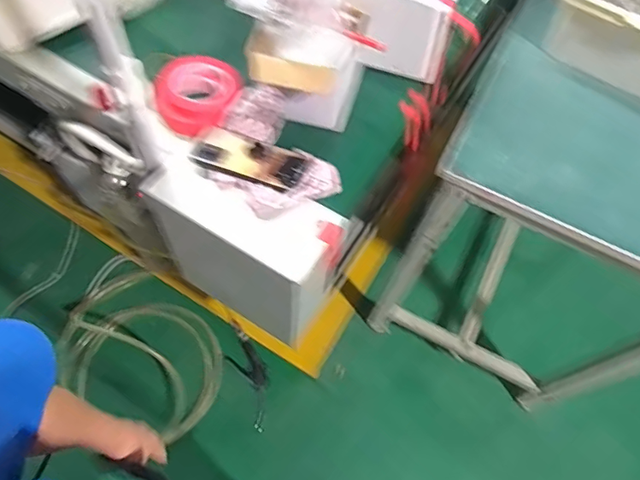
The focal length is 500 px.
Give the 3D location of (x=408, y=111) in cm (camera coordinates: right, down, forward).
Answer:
(14.1, -20.6, 80.3)

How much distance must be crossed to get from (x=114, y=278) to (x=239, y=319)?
37.4 centimetres

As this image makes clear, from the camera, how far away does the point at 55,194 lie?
144.2 cm

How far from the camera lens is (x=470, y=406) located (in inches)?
54.32

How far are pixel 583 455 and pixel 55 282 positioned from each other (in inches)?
58.32

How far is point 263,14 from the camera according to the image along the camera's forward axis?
2.215ft

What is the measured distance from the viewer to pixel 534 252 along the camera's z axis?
4.600ft

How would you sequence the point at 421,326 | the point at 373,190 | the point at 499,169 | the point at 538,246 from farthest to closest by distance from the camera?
1. the point at 538,246
2. the point at 421,326
3. the point at 373,190
4. the point at 499,169

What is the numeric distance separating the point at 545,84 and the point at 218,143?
1.852 feet

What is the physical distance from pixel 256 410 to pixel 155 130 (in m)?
0.868

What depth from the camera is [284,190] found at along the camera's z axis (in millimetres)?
681

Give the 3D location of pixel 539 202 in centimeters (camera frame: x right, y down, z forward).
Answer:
(33.5, -5.7, 77.5)

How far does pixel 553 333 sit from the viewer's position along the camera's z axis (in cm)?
129.8

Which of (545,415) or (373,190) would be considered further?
(545,415)

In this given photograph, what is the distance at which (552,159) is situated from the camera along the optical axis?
2.740 ft

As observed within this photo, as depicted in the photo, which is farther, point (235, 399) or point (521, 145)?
point (235, 399)

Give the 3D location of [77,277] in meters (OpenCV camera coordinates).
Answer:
(-0.689, 0.105, 1.395)

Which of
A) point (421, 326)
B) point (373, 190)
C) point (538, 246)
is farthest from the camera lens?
point (538, 246)

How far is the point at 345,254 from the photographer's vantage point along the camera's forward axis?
3.304 feet

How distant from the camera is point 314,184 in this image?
0.691 metres

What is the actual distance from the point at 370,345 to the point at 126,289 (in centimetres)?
69.6

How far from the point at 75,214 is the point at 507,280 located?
1.241m

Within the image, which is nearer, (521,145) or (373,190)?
(521,145)
